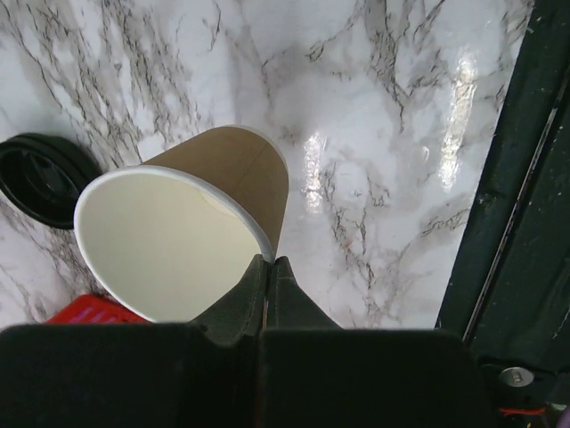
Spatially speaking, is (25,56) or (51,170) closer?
(25,56)

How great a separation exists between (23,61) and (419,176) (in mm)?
327

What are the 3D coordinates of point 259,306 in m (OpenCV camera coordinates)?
(-0.007, 0.023, 0.091)

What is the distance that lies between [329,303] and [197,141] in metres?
0.235

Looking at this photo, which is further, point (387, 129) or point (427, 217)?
point (427, 217)

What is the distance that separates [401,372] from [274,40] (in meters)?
0.241

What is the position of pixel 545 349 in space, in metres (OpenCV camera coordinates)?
(0.240, 0.122, 0.321)

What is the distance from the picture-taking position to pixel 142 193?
16.0 centimetres

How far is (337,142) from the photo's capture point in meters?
0.260

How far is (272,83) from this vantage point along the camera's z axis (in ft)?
0.812

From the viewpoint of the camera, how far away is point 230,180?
5.34 inches

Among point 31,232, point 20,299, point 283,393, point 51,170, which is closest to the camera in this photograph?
point 283,393

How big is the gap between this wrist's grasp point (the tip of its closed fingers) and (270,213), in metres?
0.021

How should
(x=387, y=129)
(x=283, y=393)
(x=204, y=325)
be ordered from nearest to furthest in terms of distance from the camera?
(x=283, y=393)
(x=204, y=325)
(x=387, y=129)

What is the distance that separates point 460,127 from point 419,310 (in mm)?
176

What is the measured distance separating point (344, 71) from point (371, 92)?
23 millimetres

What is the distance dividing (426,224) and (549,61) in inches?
5.18

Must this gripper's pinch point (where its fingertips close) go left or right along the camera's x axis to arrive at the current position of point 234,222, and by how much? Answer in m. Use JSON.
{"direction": "left", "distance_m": 0.025}

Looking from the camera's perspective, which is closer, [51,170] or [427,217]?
[427,217]

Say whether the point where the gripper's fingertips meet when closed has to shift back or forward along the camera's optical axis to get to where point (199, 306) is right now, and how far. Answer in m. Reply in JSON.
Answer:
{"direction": "forward", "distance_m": 0.026}

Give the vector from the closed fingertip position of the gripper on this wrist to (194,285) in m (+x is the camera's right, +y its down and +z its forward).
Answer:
(-0.042, 0.016, 0.031)

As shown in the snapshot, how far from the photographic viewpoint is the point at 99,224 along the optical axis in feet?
0.487

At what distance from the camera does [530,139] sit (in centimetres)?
23.3

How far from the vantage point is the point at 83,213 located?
13.9cm

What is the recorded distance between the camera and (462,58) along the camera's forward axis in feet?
0.707

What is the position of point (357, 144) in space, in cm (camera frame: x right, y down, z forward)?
(5.2, -5.5, 25.8)

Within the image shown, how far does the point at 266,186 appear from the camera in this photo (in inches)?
6.34
